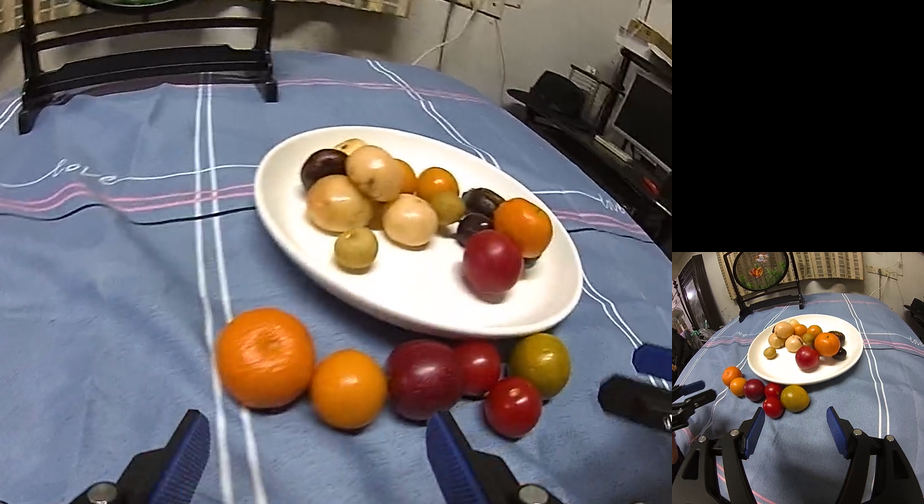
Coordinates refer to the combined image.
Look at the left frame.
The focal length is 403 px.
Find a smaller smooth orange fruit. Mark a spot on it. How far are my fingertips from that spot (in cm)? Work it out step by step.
Where the fingertips would meet: pixel (315, 416), depth ≈ 13.1 cm
Smaller smooth orange fruit: pixel (349, 387), depth ≈ 16.8 cm
Ahead = object depth - fingertip depth = 16.8 - 13.1 = 3.7 cm
Right of the fingertips ≈ 1.4 cm
Down from the fingertips ≈ -0.2 cm
Total distance = √(ahead² + right² + down²) = √(3.7² + 1.4² + (-0.2)²) = 4.0 cm
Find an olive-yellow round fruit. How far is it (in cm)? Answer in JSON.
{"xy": [540, 364], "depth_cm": 19.0}
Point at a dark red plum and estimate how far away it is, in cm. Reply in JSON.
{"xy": [423, 380], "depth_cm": 17.4}
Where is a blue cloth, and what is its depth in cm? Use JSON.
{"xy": [22, 301], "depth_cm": 20.2}
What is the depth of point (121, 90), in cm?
45.5
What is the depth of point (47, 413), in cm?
16.1
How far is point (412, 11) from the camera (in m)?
0.982
